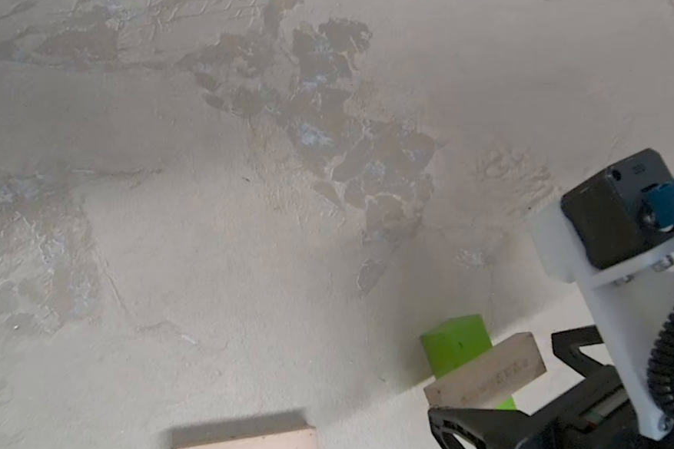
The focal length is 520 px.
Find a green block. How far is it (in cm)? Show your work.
Location: (454, 343)
Opposite edges: (428, 358), (485, 324)
Size in pixels = sqrt((485 - 428)^2 + (358 - 324)^2) = 66 px
True size ≈ 4.0 cm
Distance from the camera = focal length * true size / size in pixels = 520 * 4.0 / 66 = 31.5 cm
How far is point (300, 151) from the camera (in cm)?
32.3
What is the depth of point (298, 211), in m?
0.316
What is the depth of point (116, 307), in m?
0.270
